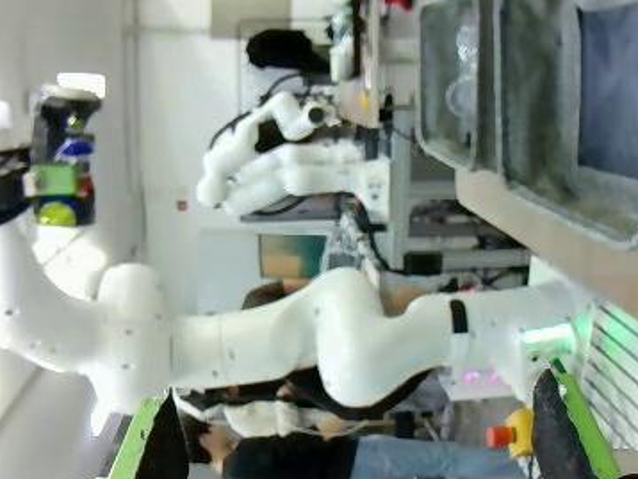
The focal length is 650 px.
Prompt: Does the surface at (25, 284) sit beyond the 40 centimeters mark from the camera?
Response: Yes.

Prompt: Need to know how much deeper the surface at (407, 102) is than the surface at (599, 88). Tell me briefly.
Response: I'd say 186.9 centimeters.

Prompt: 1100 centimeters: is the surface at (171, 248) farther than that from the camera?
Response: No.

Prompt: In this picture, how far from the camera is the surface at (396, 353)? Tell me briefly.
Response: Estimated at 91.7 centimeters.

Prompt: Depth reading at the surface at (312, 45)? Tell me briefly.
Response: It's roughly 563.6 centimeters from the lens.

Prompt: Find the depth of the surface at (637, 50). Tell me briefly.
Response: Close to 50.1 centimeters.

